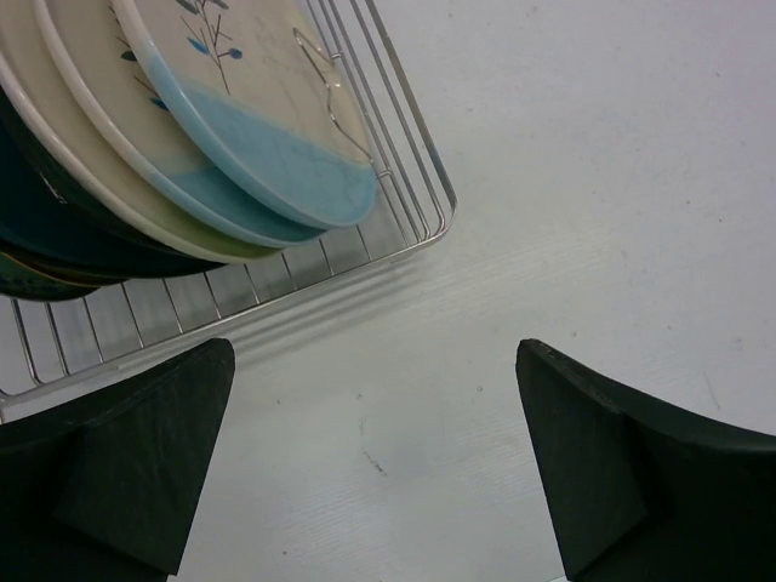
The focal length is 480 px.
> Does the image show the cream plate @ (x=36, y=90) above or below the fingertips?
above
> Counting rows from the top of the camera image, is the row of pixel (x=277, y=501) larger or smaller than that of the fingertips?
larger
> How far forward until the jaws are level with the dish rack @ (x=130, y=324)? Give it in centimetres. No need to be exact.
13
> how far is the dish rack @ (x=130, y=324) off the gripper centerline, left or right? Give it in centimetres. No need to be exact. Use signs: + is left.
+20
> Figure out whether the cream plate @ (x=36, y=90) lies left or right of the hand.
left
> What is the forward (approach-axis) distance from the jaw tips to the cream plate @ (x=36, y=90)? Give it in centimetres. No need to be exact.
11
